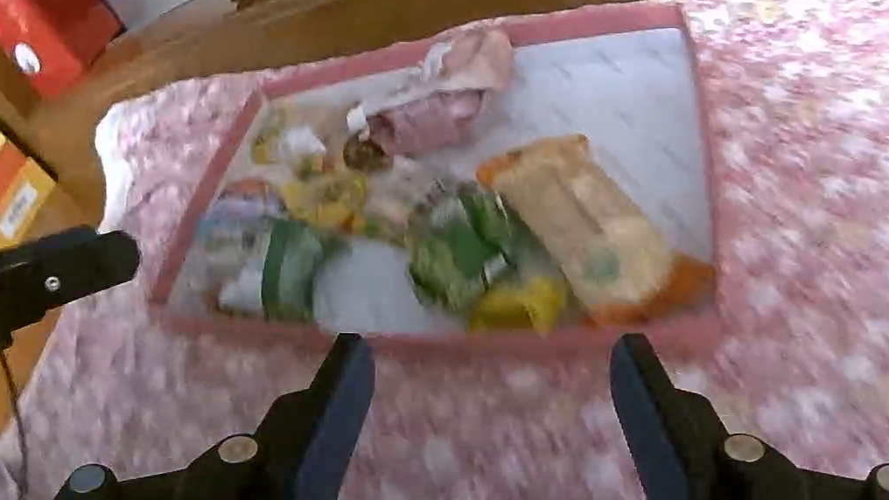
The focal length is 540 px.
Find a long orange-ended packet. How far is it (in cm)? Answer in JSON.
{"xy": [595, 223], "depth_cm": 19.6}
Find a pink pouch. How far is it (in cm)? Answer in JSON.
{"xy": [468, 61], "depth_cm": 25.4}
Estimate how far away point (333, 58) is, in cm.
34.0
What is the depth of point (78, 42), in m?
0.46
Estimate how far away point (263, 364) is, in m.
0.23
